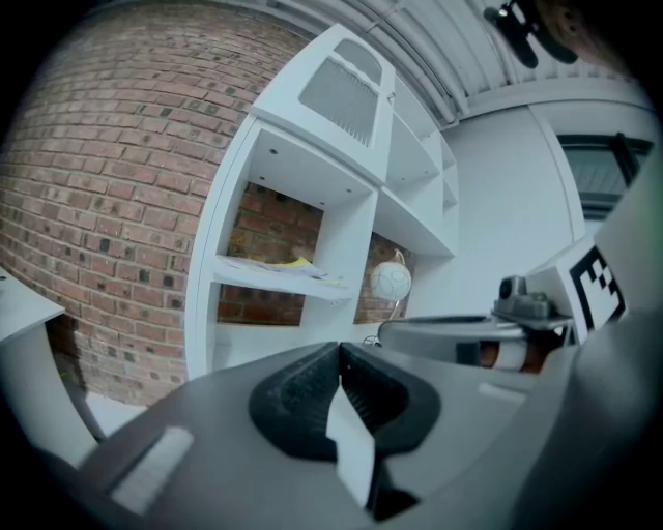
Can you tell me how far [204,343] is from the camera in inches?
6.71

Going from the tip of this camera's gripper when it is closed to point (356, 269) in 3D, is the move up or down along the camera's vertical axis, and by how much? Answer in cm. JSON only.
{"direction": "up", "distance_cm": 4.2}

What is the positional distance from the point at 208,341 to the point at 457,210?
1.156 m

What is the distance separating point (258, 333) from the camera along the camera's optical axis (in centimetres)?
42.9

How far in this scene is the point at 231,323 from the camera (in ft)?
1.448

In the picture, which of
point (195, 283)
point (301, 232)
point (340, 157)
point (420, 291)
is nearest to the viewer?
point (195, 283)

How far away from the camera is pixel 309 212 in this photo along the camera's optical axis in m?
0.573

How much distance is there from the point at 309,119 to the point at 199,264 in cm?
29.1

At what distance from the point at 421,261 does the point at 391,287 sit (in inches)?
23.36

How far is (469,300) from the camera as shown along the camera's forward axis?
65.5 centimetres

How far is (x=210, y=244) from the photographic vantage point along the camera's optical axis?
0.175 m

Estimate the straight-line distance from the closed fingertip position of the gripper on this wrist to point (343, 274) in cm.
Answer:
25.6

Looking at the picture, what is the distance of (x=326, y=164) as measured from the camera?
10.68 inches

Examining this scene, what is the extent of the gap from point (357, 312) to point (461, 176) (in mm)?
1149

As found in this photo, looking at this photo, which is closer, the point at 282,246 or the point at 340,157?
the point at 340,157

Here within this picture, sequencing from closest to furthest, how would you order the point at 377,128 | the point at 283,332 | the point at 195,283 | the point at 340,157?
1. the point at 195,283
2. the point at 340,157
3. the point at 377,128
4. the point at 283,332

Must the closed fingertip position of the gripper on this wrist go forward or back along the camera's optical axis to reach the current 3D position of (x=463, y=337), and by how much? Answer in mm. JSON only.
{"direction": "back", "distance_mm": 45}

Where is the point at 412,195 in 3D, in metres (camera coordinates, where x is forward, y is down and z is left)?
(0.691, -0.343, -0.387)

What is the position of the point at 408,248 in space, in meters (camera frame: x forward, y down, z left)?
(0.821, -0.085, -0.412)

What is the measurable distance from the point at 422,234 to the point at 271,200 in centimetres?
57.5

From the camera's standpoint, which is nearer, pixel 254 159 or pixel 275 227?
pixel 254 159

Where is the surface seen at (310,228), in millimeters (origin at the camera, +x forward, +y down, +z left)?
(581, -137, 93)

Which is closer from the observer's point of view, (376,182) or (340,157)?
(340,157)

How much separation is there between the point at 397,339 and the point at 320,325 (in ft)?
1.108

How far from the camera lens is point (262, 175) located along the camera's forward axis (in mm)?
339

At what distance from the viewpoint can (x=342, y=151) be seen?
25.7 centimetres

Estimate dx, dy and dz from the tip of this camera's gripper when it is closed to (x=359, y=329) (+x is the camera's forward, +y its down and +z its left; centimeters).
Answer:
(54.9, 23.8, -10.4)
